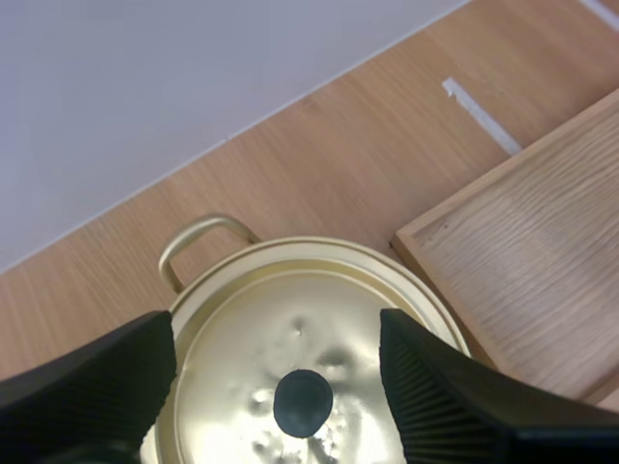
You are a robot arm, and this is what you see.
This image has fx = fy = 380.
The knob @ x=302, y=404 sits 159 millimeters from the camera.
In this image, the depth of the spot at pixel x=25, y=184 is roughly 238 millimeters.
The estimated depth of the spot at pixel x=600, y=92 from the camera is 315 millimeters.
